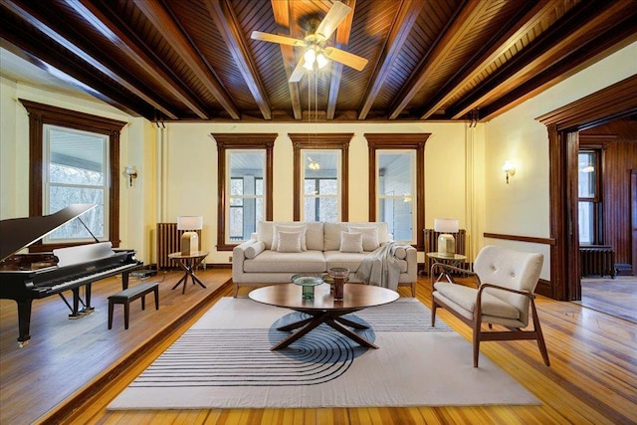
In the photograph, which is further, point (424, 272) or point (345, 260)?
point (424, 272)

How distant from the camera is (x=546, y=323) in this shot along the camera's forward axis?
2908 mm

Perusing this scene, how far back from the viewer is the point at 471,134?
5250 millimetres

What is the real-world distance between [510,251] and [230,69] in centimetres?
392

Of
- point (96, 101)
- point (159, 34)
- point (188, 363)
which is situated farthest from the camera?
point (96, 101)

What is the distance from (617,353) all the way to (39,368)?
15.0 ft

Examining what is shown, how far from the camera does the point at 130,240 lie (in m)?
5.02

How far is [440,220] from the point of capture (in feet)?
15.0

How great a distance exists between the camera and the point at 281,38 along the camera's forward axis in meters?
2.52

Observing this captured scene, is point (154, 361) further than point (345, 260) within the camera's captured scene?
No

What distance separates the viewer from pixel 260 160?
5.83 meters

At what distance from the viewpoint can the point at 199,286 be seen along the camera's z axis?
4.15 m

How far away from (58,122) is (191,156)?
1.94 meters

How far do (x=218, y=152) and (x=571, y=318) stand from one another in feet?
19.1

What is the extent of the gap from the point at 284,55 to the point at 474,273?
315 cm

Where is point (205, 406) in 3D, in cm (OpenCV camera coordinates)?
(-70, 119, 168)

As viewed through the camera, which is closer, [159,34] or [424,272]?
[159,34]

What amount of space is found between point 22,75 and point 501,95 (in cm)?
710

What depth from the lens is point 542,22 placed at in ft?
9.13

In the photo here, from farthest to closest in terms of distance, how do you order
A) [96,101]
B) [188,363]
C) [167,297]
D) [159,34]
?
[96,101], [167,297], [159,34], [188,363]

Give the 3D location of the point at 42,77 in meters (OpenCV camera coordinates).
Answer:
(-3.89, -1.91, 3.84)

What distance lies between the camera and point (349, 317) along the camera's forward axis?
302cm

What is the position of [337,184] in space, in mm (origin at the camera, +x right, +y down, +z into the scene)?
(387, -555, 5430)
